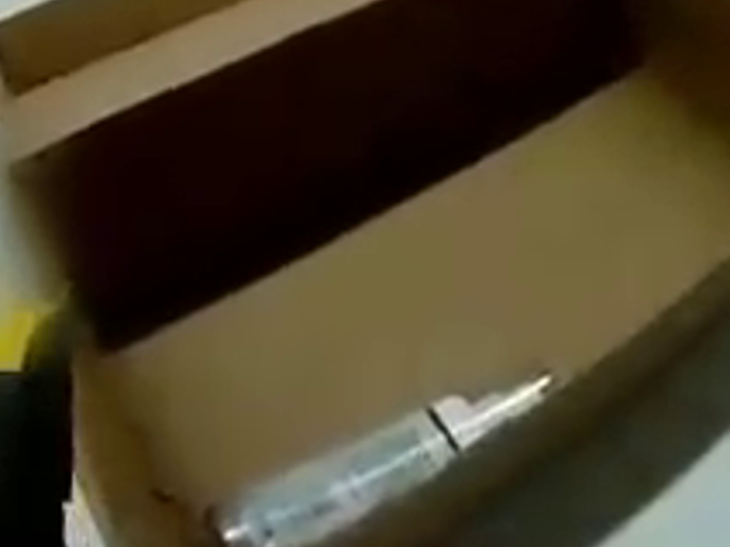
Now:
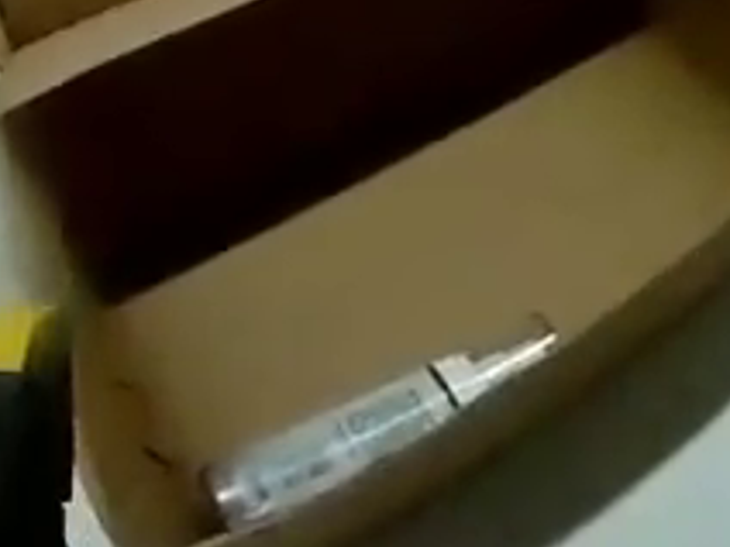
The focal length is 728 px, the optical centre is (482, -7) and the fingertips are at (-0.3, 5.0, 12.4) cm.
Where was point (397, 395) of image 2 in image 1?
[398, 437]
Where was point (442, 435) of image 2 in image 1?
[442, 477]
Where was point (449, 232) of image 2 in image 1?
[447, 274]
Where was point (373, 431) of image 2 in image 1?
[375, 472]
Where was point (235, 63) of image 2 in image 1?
[235, 113]
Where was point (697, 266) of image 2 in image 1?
[692, 303]
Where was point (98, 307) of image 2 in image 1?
[101, 354]
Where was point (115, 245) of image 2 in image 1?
[118, 291]
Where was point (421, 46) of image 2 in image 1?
[416, 93]
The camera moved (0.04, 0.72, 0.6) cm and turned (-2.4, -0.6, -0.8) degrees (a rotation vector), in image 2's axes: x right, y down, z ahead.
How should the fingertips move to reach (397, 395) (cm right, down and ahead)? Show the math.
Match in image 1: (398, 437)
Lens distortion: too large to triangulate
Depth by eye ≈ 19.4 cm
Right of the camera ≈ -2.5 cm
Down from the camera ≈ 12.1 cm
From the fingertips = (right, down, depth) − fingertips = (-2.5, 12.1, 19.4) − (-0.3, 5.0, 12.4) = (-2.2, 7.1, 7.0) cm
Would the fingertips close on that exact spot? no
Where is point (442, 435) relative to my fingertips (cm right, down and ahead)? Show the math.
Match in image 1: (442, 477)
Lens distortion: too large to triangulate
Depth by eye ≈ 14.2 cm
Right of the camera ≈ -0.9 cm
Down from the camera ≈ 9.9 cm
From the fingertips = (right, down, depth) − fingertips = (-0.9, 9.9, 14.2) − (-0.3, 5.0, 12.4) = (-0.6, 4.9, 1.8) cm
Would the fingertips close on that exact spot? no
